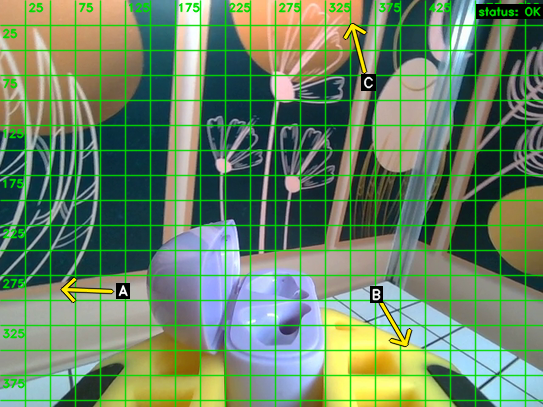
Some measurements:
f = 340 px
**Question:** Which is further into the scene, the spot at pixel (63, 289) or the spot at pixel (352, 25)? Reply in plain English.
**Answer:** Farther: the spot at pixel (352, 25)

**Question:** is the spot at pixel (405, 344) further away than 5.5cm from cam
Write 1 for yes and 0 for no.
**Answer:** 1

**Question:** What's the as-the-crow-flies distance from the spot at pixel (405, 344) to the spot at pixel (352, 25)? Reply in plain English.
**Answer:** It's about 63.3cm.

